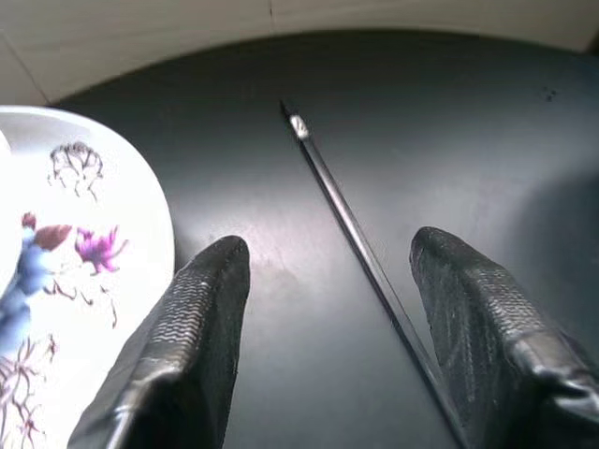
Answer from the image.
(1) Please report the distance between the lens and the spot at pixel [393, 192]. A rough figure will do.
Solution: The distance from the camera to the spot at pixel [393, 192] is 22 cm.
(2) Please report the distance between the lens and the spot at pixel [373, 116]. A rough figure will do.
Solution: The distance from the camera to the spot at pixel [373, 116] is 26 cm.
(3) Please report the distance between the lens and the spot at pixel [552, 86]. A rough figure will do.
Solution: The distance from the camera to the spot at pixel [552, 86] is 28 cm.
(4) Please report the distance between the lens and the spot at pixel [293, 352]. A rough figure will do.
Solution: The distance from the camera to the spot at pixel [293, 352] is 17 cm.
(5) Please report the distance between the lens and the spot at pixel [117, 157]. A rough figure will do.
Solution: The distance from the camera to the spot at pixel [117, 157] is 19 cm.
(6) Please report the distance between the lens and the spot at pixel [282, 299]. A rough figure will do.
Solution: The distance from the camera to the spot at pixel [282, 299] is 18 cm.
